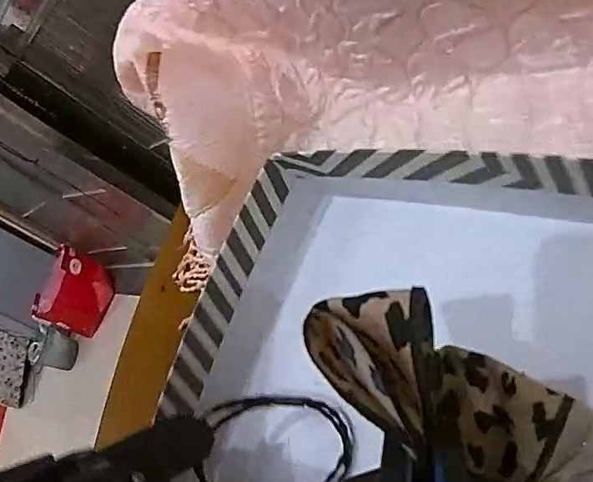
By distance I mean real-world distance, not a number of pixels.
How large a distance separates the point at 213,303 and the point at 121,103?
0.985 metres

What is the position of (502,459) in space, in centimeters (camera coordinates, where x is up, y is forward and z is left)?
(-5.3, 10.8, -4.8)

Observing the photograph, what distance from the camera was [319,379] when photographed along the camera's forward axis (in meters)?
0.205

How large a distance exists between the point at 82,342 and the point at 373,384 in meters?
2.853

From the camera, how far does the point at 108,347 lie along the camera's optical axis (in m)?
2.370

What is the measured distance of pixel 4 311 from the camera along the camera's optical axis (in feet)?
8.662

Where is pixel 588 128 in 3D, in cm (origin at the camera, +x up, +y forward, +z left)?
(4.7, 17.3, -11.1)

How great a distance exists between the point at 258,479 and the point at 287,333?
67 millimetres

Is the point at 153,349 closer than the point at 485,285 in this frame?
No

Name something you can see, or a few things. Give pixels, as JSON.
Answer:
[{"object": "black twisted cord necklace", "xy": [302, 408]}]

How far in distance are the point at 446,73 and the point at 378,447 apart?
168 millimetres

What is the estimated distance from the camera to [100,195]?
144.9cm

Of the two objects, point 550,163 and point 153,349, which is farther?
point 153,349

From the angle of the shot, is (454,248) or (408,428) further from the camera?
(454,248)

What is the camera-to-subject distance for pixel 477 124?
0.703 ft

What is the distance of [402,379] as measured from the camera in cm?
11.0

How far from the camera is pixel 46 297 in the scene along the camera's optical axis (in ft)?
8.171

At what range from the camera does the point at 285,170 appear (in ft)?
0.783
